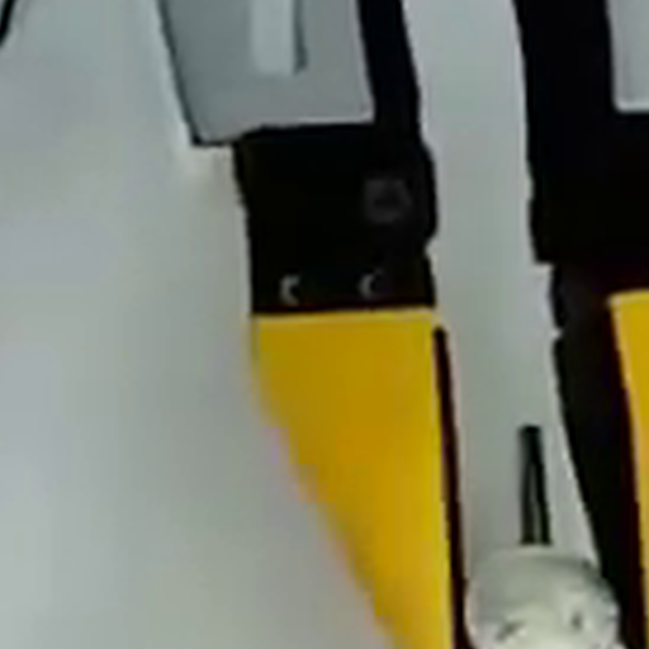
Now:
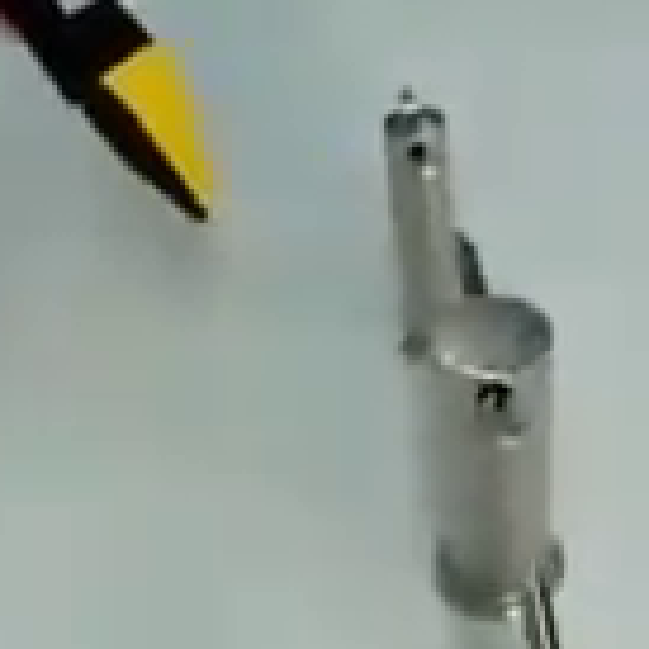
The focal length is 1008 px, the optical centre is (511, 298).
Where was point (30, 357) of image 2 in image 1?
[292, 524]
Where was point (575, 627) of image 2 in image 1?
out of view
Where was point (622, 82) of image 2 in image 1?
out of view
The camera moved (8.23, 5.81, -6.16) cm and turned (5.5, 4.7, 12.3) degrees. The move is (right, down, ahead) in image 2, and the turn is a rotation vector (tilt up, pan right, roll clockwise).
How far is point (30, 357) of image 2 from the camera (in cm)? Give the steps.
In image 1: (292, 524)
Lens distortion: too large to triangulate
Depth ≈ 24.9 cm
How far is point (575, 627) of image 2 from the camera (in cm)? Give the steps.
In image 1: out of view, so can't triangulate
Depth ≈ 18.7 cm
